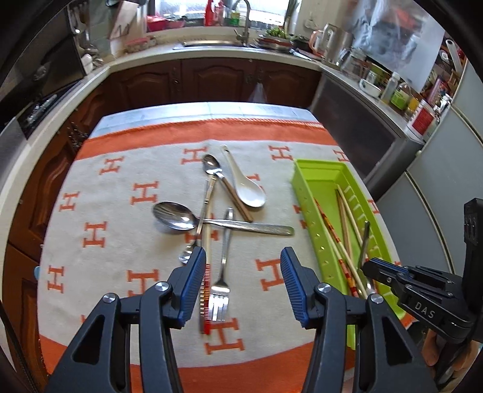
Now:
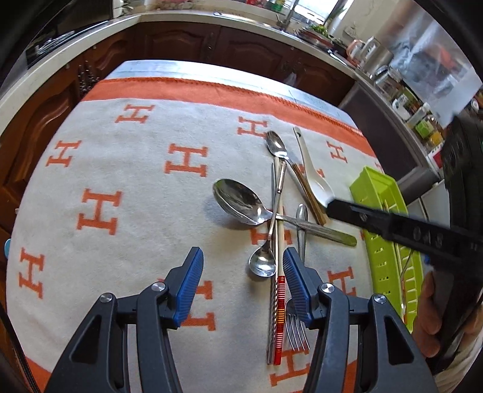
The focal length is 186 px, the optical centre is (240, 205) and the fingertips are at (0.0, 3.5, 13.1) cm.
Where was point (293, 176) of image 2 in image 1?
[224, 187]
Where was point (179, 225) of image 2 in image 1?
[139, 236]
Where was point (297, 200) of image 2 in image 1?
[227, 205]
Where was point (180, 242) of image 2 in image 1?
[140, 246]
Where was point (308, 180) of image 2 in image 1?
[236, 187]
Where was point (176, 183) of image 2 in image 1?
[138, 210]
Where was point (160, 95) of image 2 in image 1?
[127, 146]
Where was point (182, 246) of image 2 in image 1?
[140, 248]
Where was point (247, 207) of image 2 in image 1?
[179, 218]
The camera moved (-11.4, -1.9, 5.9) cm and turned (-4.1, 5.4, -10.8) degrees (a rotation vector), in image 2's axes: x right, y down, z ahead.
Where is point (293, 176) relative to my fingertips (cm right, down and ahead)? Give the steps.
Same point in image 1: (224, 187)
Lens distortion: small
Without the rotation = (224, 187) rotated by (4.1, -5.4, 10.8) degrees = (211, 169)
Parallax in x = 211 − 293 = -82 px
Pixels from centre = 211 − 240 = -29 px
Depth = (focal length × move right − pixels from centre × move ahead) / parallax = (186 × (-11.4) − (-29) × 5.9) / (-82) = (-2120.4 − (-171.1)) / (-82) = -1949.3 / (-82) = 23.8 cm
Right of the camera ≈ 7.0 cm
Down from the camera ≈ -3.8 cm
Offset = (right, down, depth) − fingertips = (7.0, -3.8, 23.8) − (0.0, 3.5, 13.1) = (7.0, -7.3, 10.7) cm
Would closing now pinch that exact spot? no
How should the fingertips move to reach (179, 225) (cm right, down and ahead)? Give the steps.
Same point in image 1: (139, 236)
Lens distortion: too large to triangulate
Depth by eye ≈ 16.2 cm
Right of the camera ≈ -5.5 cm
Down from the camera ≈ 1.8 cm
Offset = (right, down, depth) − fingertips = (-5.5, 1.8, 16.2) − (0.0, 3.5, 13.1) = (-5.5, -1.7, 3.1) cm
Would closing now pinch that exact spot? no
